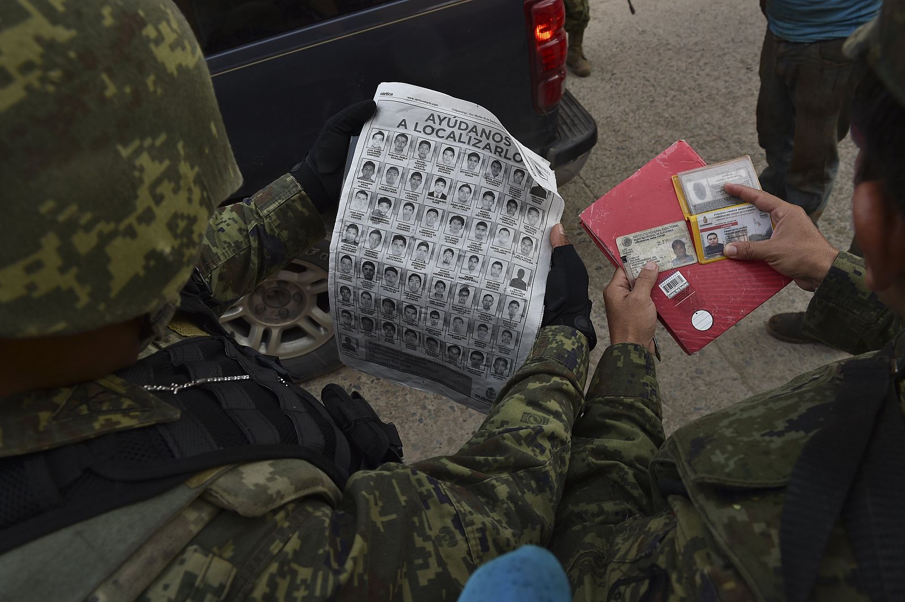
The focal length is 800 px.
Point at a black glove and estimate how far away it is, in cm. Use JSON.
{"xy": [331, 156], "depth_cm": 84.1}
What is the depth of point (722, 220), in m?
0.86
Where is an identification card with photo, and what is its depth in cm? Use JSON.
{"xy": [714, 182], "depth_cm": 88.3}
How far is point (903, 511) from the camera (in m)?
0.49
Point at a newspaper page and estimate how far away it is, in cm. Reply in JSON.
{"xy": [441, 246], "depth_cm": 82.7}
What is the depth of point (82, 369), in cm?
54.8
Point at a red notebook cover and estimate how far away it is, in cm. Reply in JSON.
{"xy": [705, 281], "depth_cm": 84.3}
